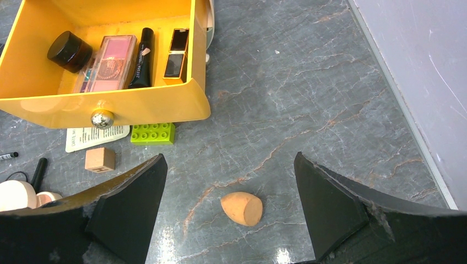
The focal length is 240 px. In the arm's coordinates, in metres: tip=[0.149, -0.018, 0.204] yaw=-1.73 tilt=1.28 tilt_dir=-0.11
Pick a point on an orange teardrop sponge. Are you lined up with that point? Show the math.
Orange teardrop sponge: pixel (243, 208)
Going straight down, the gripper lands at: (249, 194)
Gap right in the picture ≈ -0.007 m
Gap up in the picture ≈ -0.016 m
Picture right, in the arm's axes = (cos(yaw), sin(yaw)) = (cos(-1.73), sin(-1.73)) = (-0.159, -0.987)
Picture up, in the arm's axes = (-sin(yaw), cos(yaw)) = (0.987, -0.159)
Move = gap right · picture right + gap up · picture up = -0.007 · (-0.159, -0.987) + (-0.016) · (0.987, -0.159) = (-0.015, 0.009) m
Goal = tip + move = (0.149, -0.018) + (-0.015, 0.009) = (0.134, -0.009) m
Distance to move = √((-0.015)² + 0.009²) = 0.017 m
Lined up (within 0.02 m)? 0.017 < 0.02, so yes
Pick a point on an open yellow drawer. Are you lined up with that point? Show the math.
Open yellow drawer: pixel (110, 105)
Going straight down, the gripper lands at: (249, 194)
Gap right in the picture ≈ -0.133 m
Gap up in the picture ≈ 0.077 m
Picture right, in the arm's axes = (cos(yaw), sin(yaw)) = (cos(-1.73), sin(-1.73)) = (-0.159, -0.987)
Picture up, in the arm's axes = (-sin(yaw), cos(yaw)) = (0.987, -0.159)
Move = gap right · picture right + gap up · picture up = -0.133 · (-0.159, -0.987) + 0.077 · (0.987, -0.159) = (0.097, 0.119) m
Goal = tip + move = (0.149, -0.018) + (0.097, 0.119) = (0.246, 0.101) m
Distance to move = √(0.097² + 0.119²) = 0.154 m
Lined up (within 0.02 m)? 0.154 ≥ 0.02, so no
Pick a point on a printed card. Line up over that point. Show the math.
Printed card: pixel (94, 138)
Going straight down, the gripper lands at: (249, 194)
Gap right in the picture ≈ -0.258 m
Gap up in the picture ≈ 0.098 m
Picture right, in the arm's axes = (cos(yaw), sin(yaw)) = (cos(-1.73), sin(-1.73)) = (-0.159, -0.987)
Picture up, in the arm's axes = (-sin(yaw), cos(yaw)) = (0.987, -0.159)
Move = gap right · picture right + gap up · picture up = -0.258 · (-0.159, -0.987) + 0.098 · (0.987, -0.159) = (0.138, 0.239) m
Goal = tip + move = (0.149, -0.018) + (0.138, 0.239) = (0.287, 0.221) m
Distance to move = √(0.138² + 0.239²) = 0.276 m
Lined up before moving (within 0.02 m)? 0.276 ≥ 0.02, so no
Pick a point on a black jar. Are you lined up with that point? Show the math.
Black jar: pixel (69, 50)
Going straight down, the gripper lands at: (249, 194)
Gap right in the picture ≈ -0.216 m
Gap up in the picture ≈ 0.167 m
Picture right, in the arm's axes = (cos(yaw), sin(yaw)) = (cos(-1.73), sin(-1.73)) = (-0.159, -0.987)
Picture up, in the arm's axes = (-sin(yaw), cos(yaw)) = (0.987, -0.159)
Move = gap right · picture right + gap up · picture up = -0.216 · (-0.159, -0.987) + 0.167 · (0.987, -0.159) = (0.199, 0.187) m
Goal = tip + move = (0.149, -0.018) + (0.199, 0.187) = (0.348, 0.169) m
Distance to move = √(0.199² + 0.187²) = 0.273 m
Lined up (within 0.02 m)? 0.273 ≥ 0.02, so no
